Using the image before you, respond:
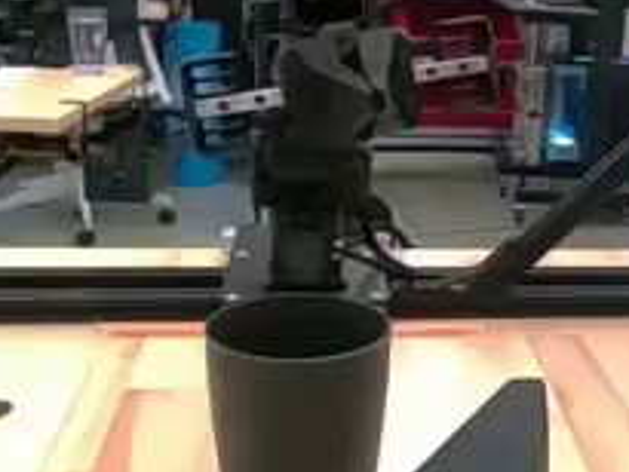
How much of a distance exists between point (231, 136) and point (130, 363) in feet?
0.678

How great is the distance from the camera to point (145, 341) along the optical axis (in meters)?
0.750

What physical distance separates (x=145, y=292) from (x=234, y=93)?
28.7 cm

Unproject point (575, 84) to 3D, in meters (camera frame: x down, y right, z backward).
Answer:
(-0.605, 1.031, -3.844)

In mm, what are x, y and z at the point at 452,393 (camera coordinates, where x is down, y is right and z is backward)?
(106, 93, -659)

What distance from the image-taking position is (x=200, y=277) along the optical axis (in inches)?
33.16

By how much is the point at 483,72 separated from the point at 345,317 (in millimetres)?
270

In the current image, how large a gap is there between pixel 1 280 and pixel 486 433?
2.634ft

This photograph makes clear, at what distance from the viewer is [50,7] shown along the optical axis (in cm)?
282.7

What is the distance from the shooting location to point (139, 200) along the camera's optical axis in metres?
3.200

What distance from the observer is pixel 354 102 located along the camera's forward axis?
52.1cm

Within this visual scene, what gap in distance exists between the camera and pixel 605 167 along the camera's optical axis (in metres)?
0.778

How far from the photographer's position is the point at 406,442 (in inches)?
23.39

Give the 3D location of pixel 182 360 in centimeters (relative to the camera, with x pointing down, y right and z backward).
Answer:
(8.6, -8.7, -71.8)

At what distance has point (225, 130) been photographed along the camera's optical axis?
0.580m

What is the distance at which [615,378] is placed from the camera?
0.675m
